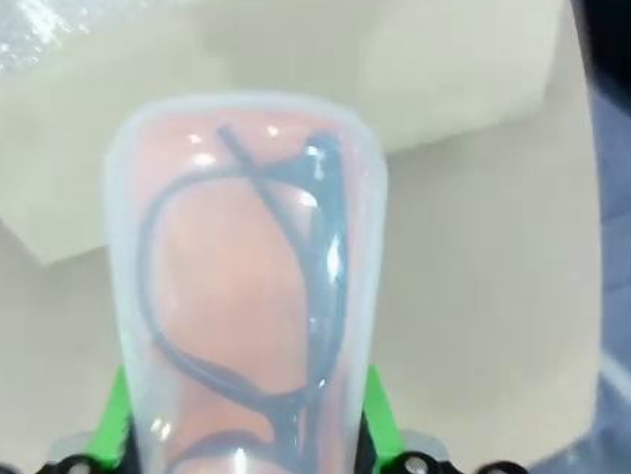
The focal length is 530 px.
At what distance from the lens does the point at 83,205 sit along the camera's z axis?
0.272 m

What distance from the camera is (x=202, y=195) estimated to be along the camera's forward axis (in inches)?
4.25

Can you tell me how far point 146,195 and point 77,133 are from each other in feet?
0.506

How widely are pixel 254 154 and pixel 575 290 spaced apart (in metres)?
0.400

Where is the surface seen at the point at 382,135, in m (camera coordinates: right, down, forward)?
(0.039, -0.059, 0.305)

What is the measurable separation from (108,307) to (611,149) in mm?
1478

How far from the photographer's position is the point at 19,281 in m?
0.331

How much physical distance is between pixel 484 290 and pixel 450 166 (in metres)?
0.107

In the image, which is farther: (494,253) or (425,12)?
(494,253)

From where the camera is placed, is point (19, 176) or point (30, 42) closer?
point (19, 176)

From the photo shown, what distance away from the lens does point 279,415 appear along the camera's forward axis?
4.68 inches

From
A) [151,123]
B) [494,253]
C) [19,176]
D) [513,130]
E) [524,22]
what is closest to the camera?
[151,123]

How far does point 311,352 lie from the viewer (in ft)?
0.383

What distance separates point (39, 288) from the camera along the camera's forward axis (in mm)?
336

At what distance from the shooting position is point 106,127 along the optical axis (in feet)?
0.780

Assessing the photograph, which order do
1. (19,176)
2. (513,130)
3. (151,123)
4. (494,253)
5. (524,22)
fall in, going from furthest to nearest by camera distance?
1. (494,253)
2. (513,130)
3. (524,22)
4. (19,176)
5. (151,123)

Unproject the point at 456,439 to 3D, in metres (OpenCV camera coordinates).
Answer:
(0.131, 0.184, 0.456)

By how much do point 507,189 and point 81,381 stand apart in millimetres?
349

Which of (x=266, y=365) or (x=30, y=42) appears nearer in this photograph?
(x=266, y=365)

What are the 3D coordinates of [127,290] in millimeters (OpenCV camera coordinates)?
(-41, 11, 112)

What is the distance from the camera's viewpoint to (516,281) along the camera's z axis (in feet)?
1.333

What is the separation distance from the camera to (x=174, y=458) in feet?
0.389

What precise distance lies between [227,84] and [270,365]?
0.540 feet
